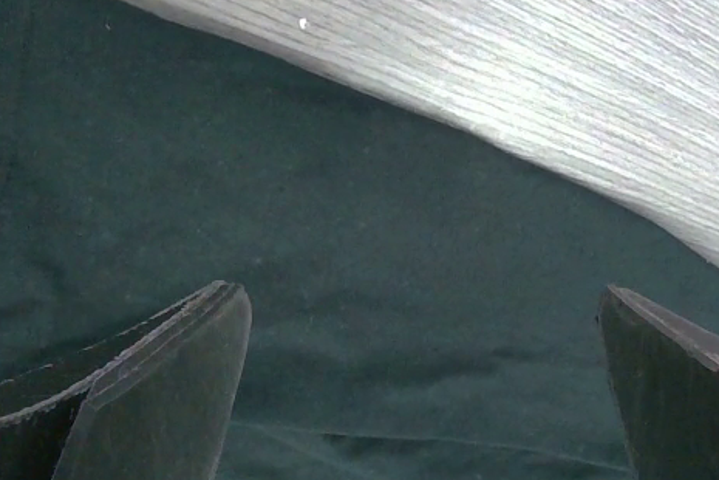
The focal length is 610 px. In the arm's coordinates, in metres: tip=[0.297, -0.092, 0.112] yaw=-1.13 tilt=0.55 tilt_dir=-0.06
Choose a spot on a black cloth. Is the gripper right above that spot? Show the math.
Black cloth: pixel (133, 157)
Where the gripper would land: (353, 175)
Gap right in the image ≈ -0.076 m
Gap up in the image ≈ 0.013 m
Image right, in the arm's axes = (cos(yaw), sin(yaw)) = (cos(-1.13), sin(-1.13)) = (0.427, -0.904)
Image up, in the arm's axes = (-sin(yaw), cos(yaw)) = (0.904, 0.427)
Move = gap right × image right + gap up × image up = -0.076 × (0.427, -0.904) + 0.013 × (0.904, 0.427) = (-0.021, 0.074) m
Target = tip + move = (0.297, -0.092) + (-0.021, 0.074) = (0.276, -0.018) m
Distance to move = √((-0.021)² + 0.074²) = 0.077 m
Lined up (within 0.02 m)? 0.077 ≥ 0.02, so no
